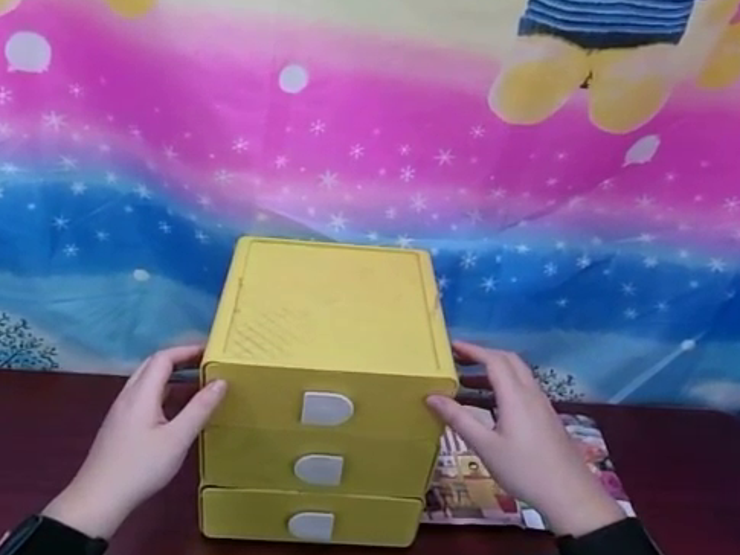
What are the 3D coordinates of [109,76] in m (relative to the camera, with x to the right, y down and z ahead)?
(-0.232, -0.199, 0.626)

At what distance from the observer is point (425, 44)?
639 mm

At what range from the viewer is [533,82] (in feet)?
2.107

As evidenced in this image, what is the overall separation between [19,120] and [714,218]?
698mm

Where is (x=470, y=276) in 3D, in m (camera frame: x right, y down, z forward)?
(0.107, -0.001, 0.772)

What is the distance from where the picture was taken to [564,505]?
19.26 inches

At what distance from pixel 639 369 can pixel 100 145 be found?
0.654m

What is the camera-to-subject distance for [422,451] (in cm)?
58.0

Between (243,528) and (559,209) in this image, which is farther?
(559,209)

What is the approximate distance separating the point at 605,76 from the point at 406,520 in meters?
0.467

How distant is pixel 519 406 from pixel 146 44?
1.415 ft

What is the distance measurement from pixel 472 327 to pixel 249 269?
0.287 metres

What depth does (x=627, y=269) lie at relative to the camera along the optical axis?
80.0 centimetres

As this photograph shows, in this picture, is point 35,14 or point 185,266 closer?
point 35,14

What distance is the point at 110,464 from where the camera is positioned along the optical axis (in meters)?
0.467

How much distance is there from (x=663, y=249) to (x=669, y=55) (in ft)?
0.805

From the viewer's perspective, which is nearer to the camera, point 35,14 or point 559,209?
point 35,14

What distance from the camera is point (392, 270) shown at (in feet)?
2.169

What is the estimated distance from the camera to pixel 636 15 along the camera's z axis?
1.952ft

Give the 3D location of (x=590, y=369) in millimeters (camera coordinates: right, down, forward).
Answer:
(257, 119, 855)

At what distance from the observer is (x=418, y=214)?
2.391 ft
